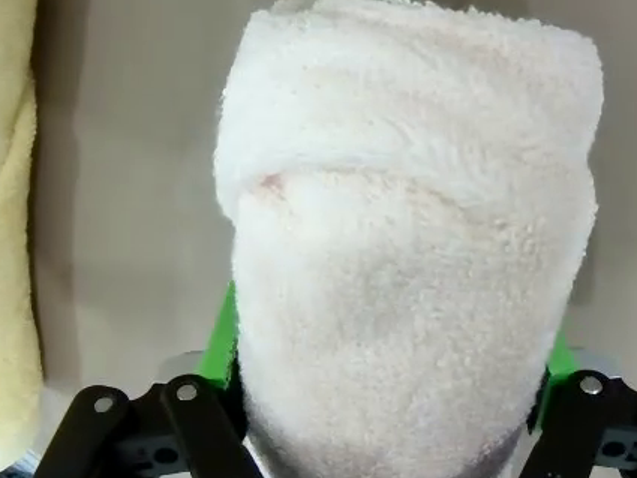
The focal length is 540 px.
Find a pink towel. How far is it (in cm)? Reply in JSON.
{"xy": [409, 222], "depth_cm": 8.0}
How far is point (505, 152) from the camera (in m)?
0.082
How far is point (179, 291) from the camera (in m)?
0.180
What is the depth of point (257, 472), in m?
0.075
